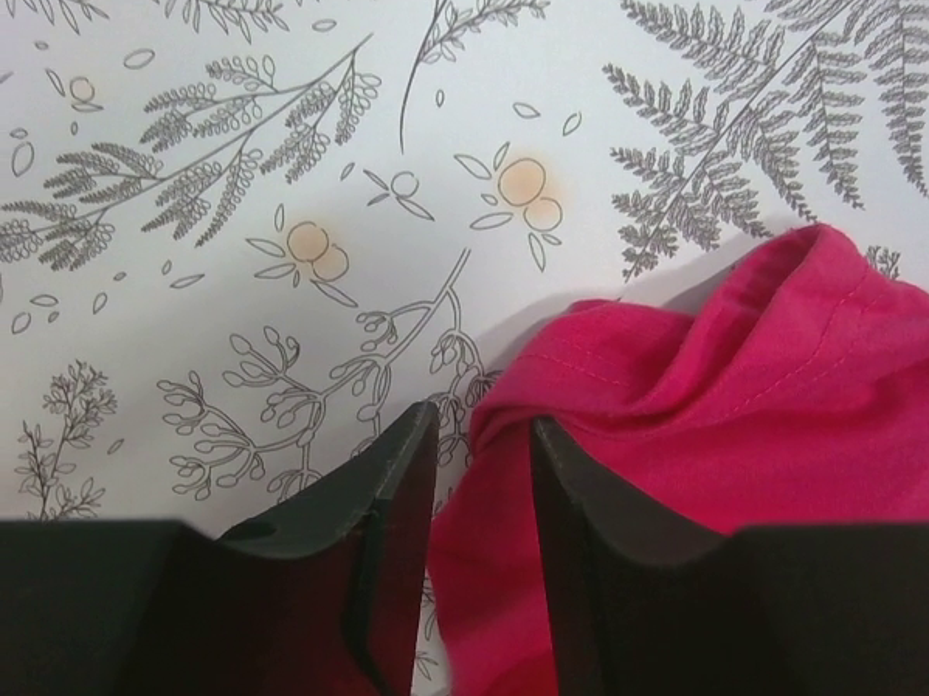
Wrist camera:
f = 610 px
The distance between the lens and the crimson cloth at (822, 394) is 15.4 cm.
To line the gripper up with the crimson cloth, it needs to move 8.8 cm right.
